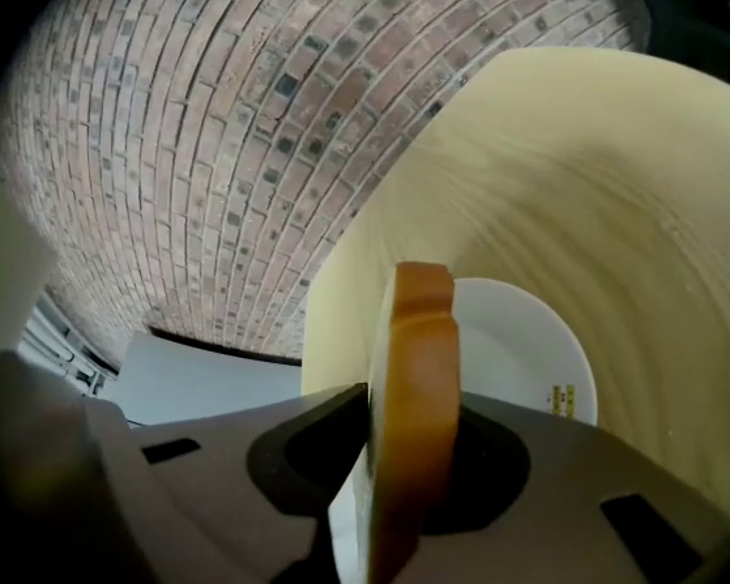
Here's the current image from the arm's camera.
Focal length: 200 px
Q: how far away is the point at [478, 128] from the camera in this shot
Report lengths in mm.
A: Roughly 153 mm.
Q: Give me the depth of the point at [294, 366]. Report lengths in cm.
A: Roughly 134.1 cm.
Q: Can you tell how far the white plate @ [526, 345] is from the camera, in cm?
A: Roughly 7.8 cm.
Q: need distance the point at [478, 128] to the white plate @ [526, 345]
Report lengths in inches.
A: Roughly 8.6 in.
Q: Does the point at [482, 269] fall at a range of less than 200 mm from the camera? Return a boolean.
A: True
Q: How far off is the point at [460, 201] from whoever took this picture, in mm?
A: Roughly 153 mm.
